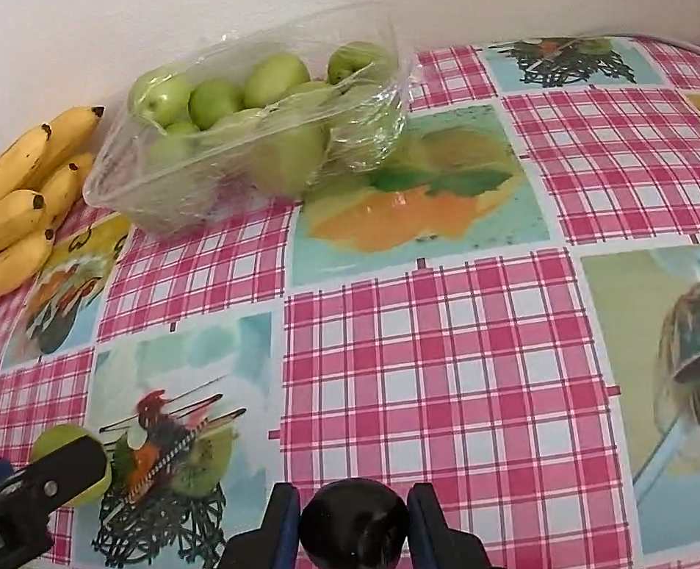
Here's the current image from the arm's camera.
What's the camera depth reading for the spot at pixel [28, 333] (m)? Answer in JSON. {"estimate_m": 0.268}
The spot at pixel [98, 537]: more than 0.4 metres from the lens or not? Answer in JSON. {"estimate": false}
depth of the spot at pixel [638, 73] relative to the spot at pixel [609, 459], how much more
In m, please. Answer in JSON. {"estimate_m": 0.105}
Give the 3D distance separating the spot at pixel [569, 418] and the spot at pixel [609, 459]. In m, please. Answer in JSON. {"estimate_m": 0.020}
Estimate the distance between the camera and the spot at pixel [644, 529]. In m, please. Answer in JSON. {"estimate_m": 0.105}
